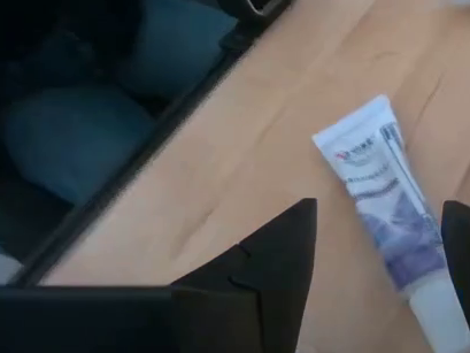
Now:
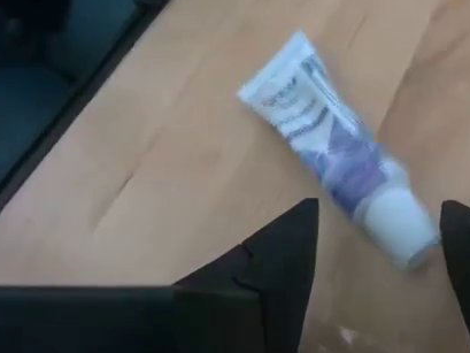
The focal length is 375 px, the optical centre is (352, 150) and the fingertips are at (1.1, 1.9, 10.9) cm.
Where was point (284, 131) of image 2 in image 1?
[351, 190]
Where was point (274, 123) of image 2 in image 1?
[343, 179]
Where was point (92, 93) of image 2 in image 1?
[174, 128]
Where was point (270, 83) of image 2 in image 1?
[345, 139]
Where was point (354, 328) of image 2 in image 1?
out of view
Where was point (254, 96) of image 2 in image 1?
[328, 145]
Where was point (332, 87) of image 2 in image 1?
[406, 160]
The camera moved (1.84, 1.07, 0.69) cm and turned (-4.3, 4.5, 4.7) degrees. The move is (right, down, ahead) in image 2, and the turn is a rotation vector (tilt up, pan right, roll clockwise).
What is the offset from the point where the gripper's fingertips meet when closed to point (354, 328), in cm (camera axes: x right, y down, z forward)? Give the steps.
In image 1: out of view, so can't triangulate
Estimated depth ~ 10.9 cm
Right of the camera = (x - centre x) * depth / focal length = (354 - 352) * 10.9 / 375 = 0.1 cm
Down from the camera = (y - centre y) * depth / focal length = (328 - 150) * 10.9 / 375 = 5.2 cm
Offset = (right, down, depth) - fingertips = (0.1, 5.2, 10.9) - (1.1, 1.9, 10.9) = (-1.0, 3.3, 0.0) cm
Between the fingers? no
